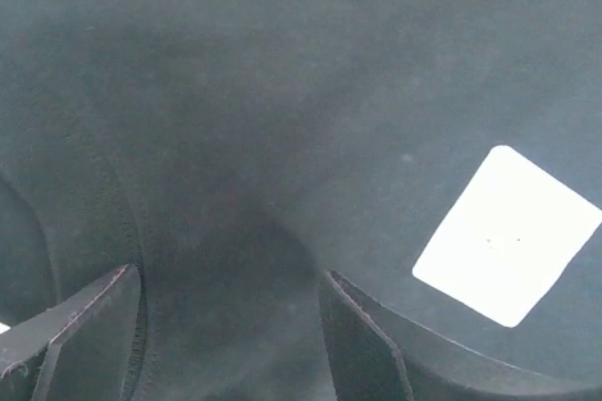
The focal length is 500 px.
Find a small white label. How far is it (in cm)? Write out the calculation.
Location: (515, 227)
Opposite edges: (465, 304), (552, 177)
Apparent size = √((552 - 465)² + (304 - 177)²) = 154 px
Physical size ≈ 4.8 cm
Depth = focal length · physical size / apparent size = 500 · 4.8 / 154 = 15.6 cm
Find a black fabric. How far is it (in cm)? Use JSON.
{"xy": [226, 100], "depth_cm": 13.4}
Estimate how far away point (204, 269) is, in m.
0.152
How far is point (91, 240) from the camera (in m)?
0.144
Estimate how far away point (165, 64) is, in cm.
13.1
